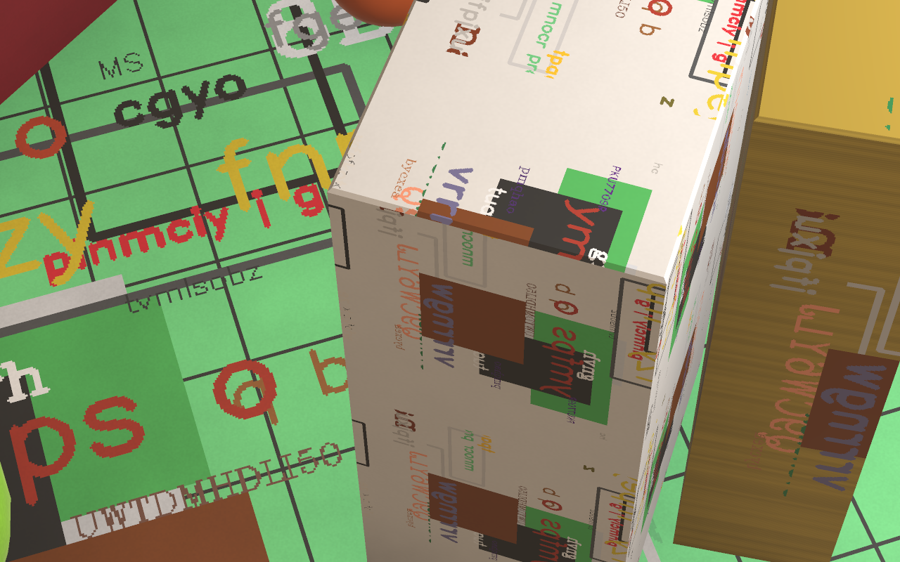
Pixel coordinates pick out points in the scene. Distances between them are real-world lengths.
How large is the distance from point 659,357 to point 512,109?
5.7cm

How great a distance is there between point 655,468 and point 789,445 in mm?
35

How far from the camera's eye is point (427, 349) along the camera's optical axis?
415 mm

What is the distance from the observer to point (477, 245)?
0.376 m

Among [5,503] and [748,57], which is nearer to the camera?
[748,57]

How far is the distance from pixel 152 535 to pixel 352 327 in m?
0.135

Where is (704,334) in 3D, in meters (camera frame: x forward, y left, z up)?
(0.530, -0.067, -0.014)

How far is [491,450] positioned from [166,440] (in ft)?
0.425

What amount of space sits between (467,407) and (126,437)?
0.473 feet

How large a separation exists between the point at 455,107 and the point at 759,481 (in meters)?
0.146

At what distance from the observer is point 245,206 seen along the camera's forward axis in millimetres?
581

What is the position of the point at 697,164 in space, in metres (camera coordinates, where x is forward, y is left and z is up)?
(0.380, -0.047, 0.022)

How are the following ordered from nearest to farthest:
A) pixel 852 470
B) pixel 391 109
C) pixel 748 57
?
pixel 391 109
pixel 748 57
pixel 852 470

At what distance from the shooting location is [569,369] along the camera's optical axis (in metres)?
0.402

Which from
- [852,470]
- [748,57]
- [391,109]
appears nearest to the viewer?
[391,109]

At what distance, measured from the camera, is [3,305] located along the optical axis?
0.564m

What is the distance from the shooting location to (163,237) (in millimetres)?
576

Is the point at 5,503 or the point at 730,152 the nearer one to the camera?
the point at 730,152

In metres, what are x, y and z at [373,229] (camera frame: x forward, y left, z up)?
(0.383, 0.015, 0.010)

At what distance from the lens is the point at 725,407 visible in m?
0.457

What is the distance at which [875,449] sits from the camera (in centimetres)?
53.6

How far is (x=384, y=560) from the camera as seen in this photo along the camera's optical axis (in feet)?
1.681
